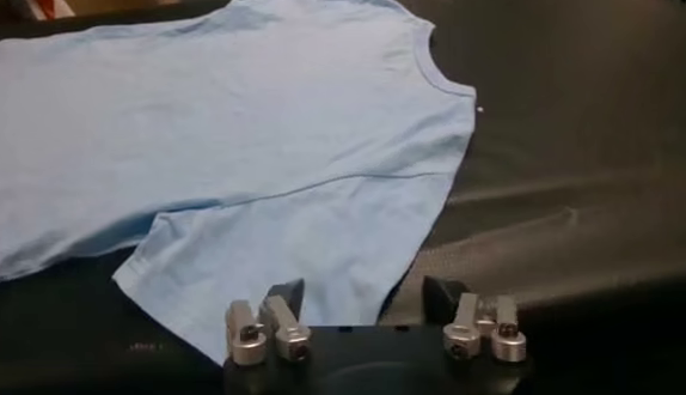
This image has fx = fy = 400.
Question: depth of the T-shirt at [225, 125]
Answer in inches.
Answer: 14.4 in.

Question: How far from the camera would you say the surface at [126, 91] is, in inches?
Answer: 16.7 in.

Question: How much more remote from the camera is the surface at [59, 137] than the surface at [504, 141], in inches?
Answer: 2.3 in.

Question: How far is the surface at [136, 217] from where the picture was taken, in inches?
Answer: 11.1 in.

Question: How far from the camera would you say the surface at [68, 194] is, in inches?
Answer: 12.5 in.

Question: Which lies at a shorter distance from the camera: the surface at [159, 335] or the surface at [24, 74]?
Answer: The surface at [159, 335].

